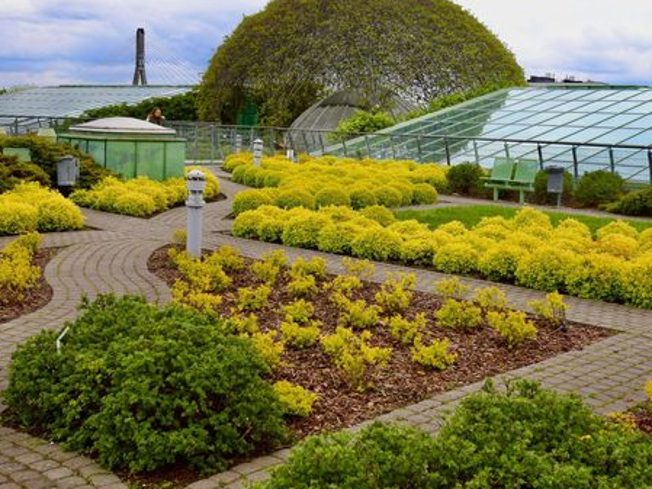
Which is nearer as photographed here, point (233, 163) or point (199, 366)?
point (199, 366)

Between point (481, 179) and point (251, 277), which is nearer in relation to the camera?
point (251, 277)

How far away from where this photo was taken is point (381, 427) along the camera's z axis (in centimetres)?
406

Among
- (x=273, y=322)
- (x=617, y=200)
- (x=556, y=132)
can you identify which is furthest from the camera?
(x=556, y=132)

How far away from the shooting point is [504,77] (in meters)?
41.1

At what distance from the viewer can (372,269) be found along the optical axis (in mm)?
9283

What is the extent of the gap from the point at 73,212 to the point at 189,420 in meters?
8.83

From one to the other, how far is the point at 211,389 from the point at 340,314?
3125 mm

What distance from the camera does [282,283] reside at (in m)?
9.00

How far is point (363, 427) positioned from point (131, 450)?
53.4 inches

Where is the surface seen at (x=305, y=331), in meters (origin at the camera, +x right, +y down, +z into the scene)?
(-0.16, 0.68, 6.56)

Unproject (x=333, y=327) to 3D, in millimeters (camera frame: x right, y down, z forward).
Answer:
(67, 729, 7366)

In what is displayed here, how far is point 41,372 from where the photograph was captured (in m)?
5.14

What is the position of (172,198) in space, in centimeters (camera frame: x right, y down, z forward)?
(-294, -89, 1609)

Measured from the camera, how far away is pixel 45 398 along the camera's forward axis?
4.93 metres

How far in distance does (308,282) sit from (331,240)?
310 centimetres

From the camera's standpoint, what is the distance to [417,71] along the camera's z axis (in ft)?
133

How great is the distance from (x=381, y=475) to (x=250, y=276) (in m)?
5.78

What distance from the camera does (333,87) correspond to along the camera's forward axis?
138 feet

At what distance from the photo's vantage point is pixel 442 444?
3918mm

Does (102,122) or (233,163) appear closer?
(102,122)

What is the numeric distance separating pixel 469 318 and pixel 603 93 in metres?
23.9

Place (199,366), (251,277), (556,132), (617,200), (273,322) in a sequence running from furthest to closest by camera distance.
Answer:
(556,132) → (617,200) → (251,277) → (273,322) → (199,366)
